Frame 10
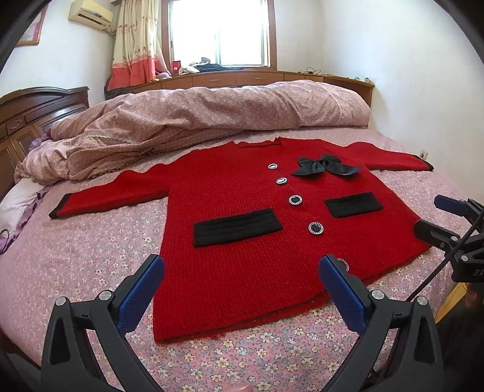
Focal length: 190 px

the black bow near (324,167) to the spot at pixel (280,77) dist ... 221 cm
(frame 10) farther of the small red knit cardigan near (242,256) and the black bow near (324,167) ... The black bow
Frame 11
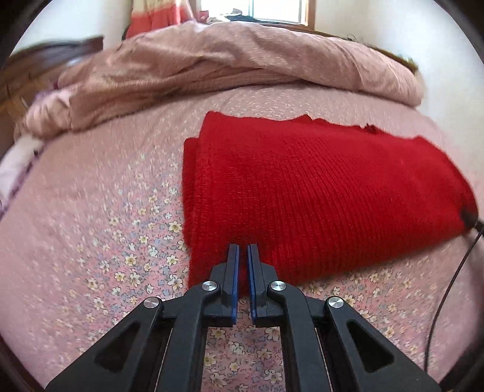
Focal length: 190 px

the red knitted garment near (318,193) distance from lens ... 13 cm
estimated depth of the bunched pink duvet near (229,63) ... 32 cm
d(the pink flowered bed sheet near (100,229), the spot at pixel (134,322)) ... 14 cm
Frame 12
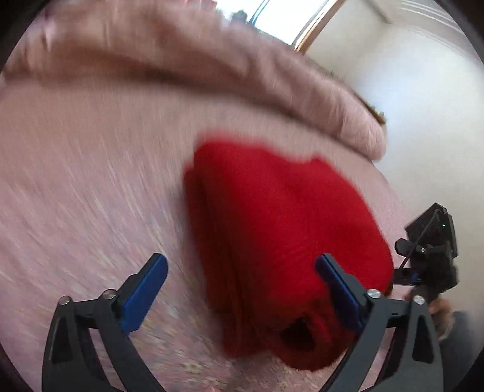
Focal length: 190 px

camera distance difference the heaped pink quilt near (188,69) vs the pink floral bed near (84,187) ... 14 cm
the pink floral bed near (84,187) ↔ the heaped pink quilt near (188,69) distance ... 28 cm
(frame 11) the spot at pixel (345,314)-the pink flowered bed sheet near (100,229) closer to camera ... The spot at pixel (345,314)
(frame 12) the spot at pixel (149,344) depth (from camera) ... 9 cm
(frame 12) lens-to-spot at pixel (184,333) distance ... 11 cm
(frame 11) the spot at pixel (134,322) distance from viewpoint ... 5 cm
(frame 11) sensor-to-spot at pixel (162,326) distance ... 6 cm
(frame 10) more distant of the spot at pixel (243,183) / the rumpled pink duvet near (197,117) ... The rumpled pink duvet near (197,117)
